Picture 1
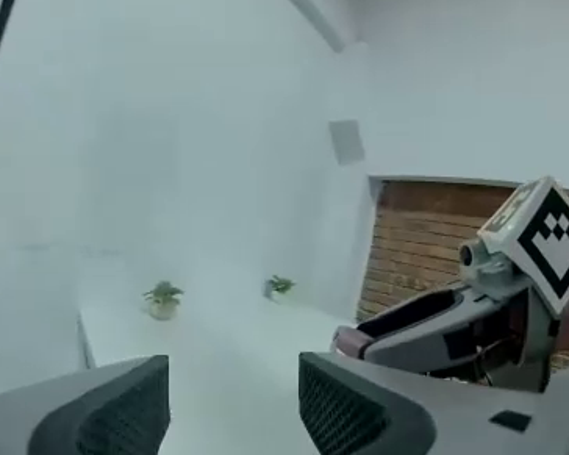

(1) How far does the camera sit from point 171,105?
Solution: 53.6 centimeters.
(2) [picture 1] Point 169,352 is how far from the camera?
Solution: 35.6 centimeters.
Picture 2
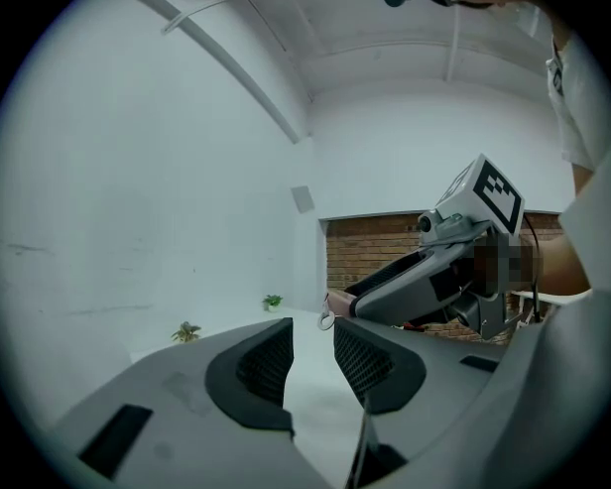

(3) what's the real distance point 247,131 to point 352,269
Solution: 123.9 centimeters.
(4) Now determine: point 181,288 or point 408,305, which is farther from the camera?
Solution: Point 181,288.
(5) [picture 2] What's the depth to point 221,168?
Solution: 58.7 centimeters.
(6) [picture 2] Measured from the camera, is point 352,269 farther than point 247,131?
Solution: Yes.
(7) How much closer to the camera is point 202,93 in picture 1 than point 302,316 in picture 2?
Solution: 13.4 centimeters.
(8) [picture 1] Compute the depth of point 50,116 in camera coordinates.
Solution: 31.3 centimeters.
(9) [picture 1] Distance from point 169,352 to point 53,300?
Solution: 29.8 centimeters.
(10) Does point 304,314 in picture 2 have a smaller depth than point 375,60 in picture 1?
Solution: Yes.
